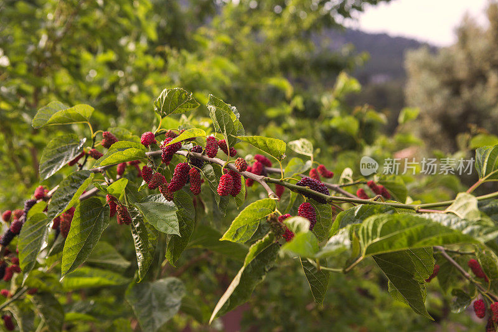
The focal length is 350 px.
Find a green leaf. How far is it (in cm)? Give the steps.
Location: (405, 234)
Edge pixels: (359, 233), (479, 241)
Apparent span = sqrt((479 - 359)^2 + (241 - 233)^2) = 120 px
Real span ≈ 7.9 cm
Depth = focal length * real span / apparent span = 350 * 7.9 / 120 = 23.0 cm
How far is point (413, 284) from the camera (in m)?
0.290
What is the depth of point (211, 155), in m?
0.330
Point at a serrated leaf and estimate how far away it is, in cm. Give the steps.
Location: (248, 275)
Edge pixels: (210, 322), (274, 238)
Apparent span = sqrt((274 - 210)^2 + (322 - 238)^2) = 106 px
Real span ≈ 8.0 cm
Depth = focal length * real span / apparent span = 350 * 8.0 / 106 = 26.4 cm
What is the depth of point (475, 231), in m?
0.226
